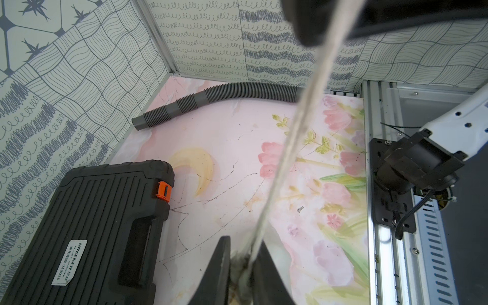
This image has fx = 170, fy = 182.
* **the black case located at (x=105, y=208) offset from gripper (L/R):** 298 mm to the left
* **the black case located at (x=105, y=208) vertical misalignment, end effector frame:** 192 mm down
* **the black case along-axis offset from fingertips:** 219 mm
